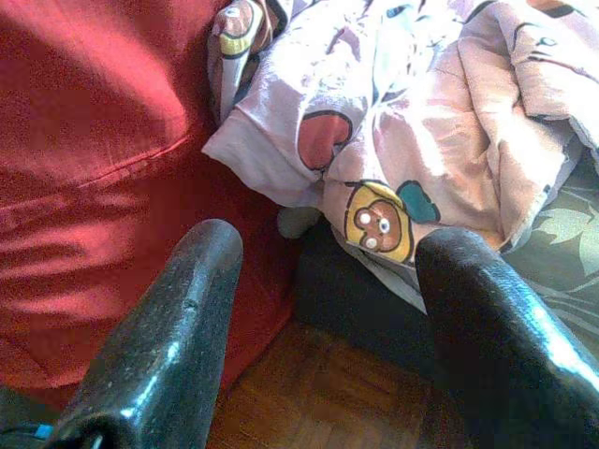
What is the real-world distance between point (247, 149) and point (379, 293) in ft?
0.834

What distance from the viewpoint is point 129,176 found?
29.2 centimetres

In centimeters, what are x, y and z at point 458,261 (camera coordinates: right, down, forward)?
(3.4, 0.8, 8.2)

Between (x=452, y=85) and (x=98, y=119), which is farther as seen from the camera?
(x=452, y=85)

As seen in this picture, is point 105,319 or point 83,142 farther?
point 105,319

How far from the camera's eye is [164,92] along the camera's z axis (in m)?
0.279

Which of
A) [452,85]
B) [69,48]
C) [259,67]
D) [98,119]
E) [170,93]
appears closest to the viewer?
[69,48]

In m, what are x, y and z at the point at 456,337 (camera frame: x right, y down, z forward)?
(0.033, 0.024, 0.080)

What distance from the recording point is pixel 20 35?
171mm

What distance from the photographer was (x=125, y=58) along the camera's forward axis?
0.760 ft

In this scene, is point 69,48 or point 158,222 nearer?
point 69,48

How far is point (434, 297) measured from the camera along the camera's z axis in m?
0.092

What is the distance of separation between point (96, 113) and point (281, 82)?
153 mm

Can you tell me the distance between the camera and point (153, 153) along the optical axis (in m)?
0.300

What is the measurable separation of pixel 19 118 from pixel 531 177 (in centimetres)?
34.1

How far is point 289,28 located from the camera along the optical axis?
1.167 feet

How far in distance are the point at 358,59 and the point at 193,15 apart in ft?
0.507

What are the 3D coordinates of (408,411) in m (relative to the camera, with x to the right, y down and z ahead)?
(0.172, 0.303, 0.610)

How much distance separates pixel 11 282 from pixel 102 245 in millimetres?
65

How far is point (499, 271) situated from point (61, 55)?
22.2cm

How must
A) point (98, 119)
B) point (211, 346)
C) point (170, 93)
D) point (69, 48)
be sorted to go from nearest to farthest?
point (211, 346), point (69, 48), point (98, 119), point (170, 93)

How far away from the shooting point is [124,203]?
304 mm

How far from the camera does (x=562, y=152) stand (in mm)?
309
